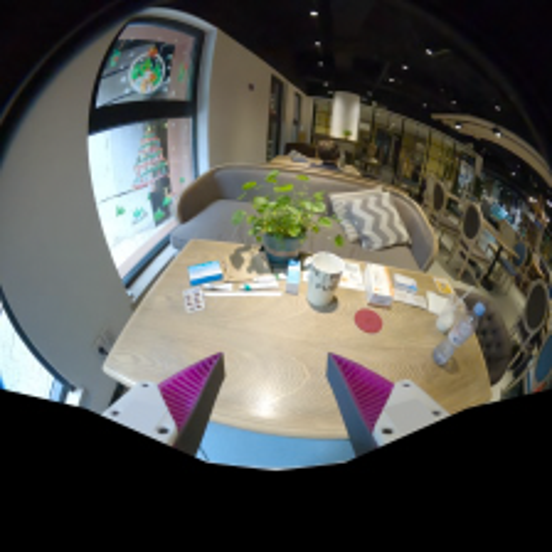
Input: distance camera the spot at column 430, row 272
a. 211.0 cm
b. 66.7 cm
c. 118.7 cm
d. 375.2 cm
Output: a
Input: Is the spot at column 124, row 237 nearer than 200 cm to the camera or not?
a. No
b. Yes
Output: b
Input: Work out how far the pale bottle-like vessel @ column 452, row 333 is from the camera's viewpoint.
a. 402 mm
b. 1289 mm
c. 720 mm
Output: a
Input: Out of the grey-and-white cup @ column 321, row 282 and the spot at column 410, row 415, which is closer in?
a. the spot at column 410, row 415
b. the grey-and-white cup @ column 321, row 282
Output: a
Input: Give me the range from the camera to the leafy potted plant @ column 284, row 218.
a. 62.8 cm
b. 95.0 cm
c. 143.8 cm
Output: a
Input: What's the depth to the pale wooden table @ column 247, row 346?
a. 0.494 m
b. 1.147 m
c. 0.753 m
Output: a
